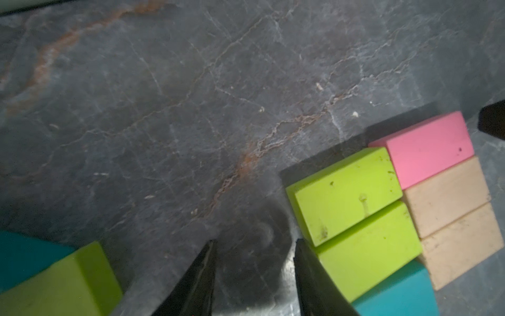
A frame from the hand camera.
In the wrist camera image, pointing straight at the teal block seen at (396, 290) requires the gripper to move down.
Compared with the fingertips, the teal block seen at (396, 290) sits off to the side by 8.0 centimeters to the right.
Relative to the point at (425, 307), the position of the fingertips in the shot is higher.
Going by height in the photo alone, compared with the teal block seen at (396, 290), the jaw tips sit higher.
